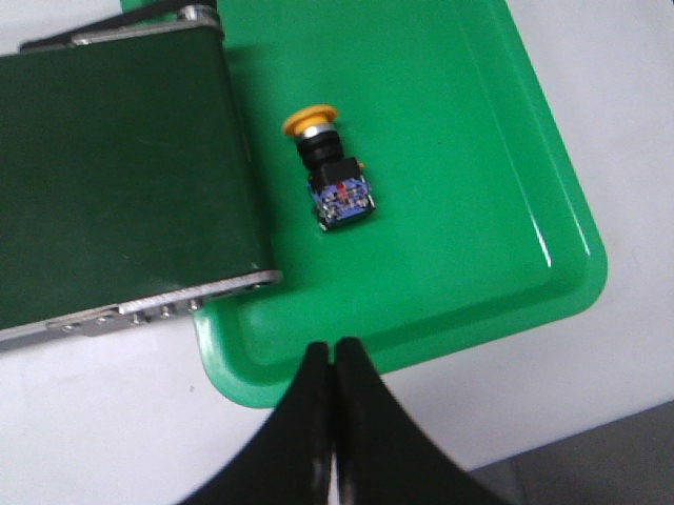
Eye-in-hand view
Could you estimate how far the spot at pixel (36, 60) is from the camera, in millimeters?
Approximately 281 millimeters.

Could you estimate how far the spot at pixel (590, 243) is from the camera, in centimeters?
Approximately 33.5 centimeters.

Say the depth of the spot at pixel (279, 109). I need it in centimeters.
Approximately 36.8 centimeters.

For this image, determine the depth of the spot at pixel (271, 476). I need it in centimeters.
Approximately 6.6 centimeters.

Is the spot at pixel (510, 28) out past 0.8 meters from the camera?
No.

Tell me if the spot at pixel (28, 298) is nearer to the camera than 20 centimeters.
No.

